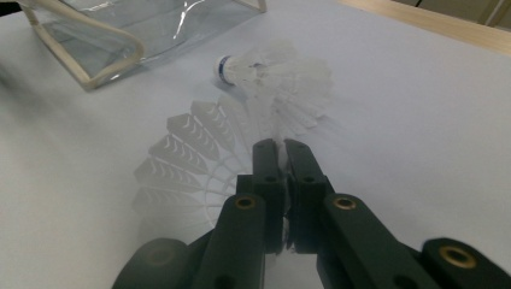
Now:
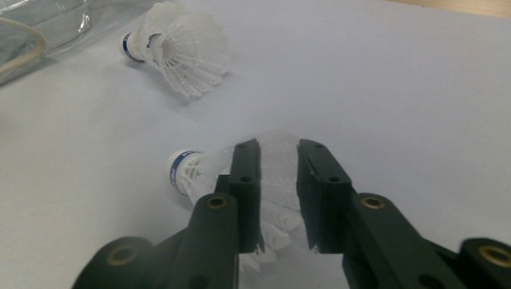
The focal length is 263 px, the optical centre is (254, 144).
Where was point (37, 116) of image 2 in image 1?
[129, 127]
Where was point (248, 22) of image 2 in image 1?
[344, 57]
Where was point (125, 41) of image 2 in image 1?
[222, 64]
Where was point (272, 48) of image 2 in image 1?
[372, 94]
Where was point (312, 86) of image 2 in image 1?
[419, 150]
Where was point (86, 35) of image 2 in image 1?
[179, 46]
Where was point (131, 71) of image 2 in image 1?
[219, 92]
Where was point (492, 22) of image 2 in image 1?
out of view
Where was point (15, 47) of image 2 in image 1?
[114, 50]
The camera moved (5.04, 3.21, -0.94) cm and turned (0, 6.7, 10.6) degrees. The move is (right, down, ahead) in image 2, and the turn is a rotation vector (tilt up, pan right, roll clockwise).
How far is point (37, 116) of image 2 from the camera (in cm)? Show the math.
Match in image 1: (129, 127)
Lens distortion: small
Corrected for the turn = (129, 127) rotated by (0, -6.7, -10.6) degrees = (88, 154)
Disparity in x = 88 − 37 = 51 px
Pixels from centre = 88 − 254 = -166 px
Depth = (focal length × move right − pixels from centre × move ahead) / disparity = (263 × 5.04 − (-166) × (-0.94)) / 51 = (1325.52 − 156.04) / 51 = 1169.48 / 51 = 22.9 cm
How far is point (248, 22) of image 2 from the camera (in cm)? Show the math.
Match in image 1: (344, 57)
Lens distortion: small
Corrected for the turn = (344, 57) rotated by (0, -6.7, -10.6) degrees = (294, 48)
Disparity in x = 294 − 248 = 46 px
Pixels from centre = 294 − 254 = 40 px
Depth = (focal length × move right − pixels from centre × move ahead) / disparity = (263 × 5.04 − 40 × (-0.94)) / 46 = (1325.52 − (-37.6)) / 46 = 1363.12 / 46 = 29.6 cm
